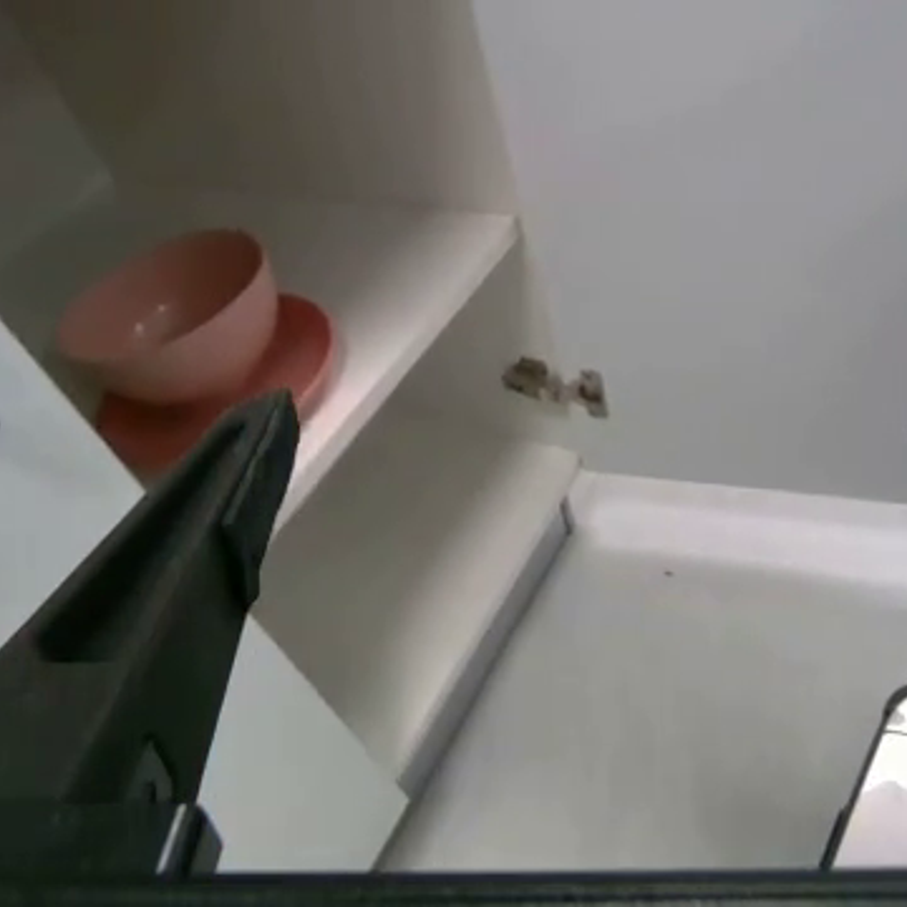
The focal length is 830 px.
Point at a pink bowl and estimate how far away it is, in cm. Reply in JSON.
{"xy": [159, 298], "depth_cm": 60.5}
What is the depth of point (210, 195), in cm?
79.7
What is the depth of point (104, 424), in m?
0.548
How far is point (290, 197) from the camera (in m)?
0.763
